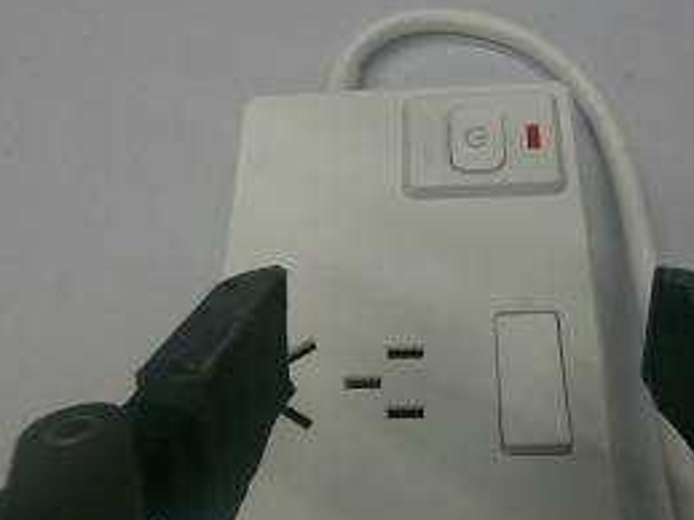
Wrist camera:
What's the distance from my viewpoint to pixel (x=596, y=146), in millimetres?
164
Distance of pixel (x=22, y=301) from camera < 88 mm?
No.
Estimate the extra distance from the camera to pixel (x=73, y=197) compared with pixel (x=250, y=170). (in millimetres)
36
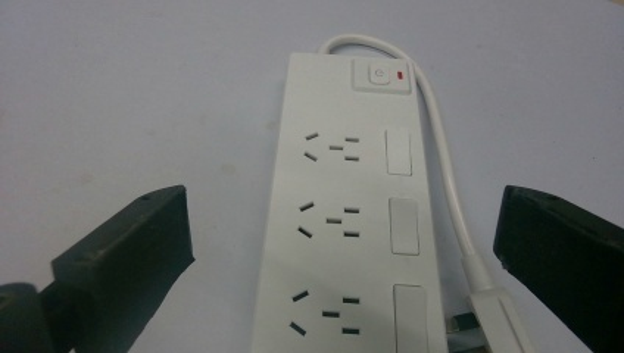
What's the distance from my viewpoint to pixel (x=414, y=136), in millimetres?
190
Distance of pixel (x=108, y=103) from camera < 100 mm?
No.
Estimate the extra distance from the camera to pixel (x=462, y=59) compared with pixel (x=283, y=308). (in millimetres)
112
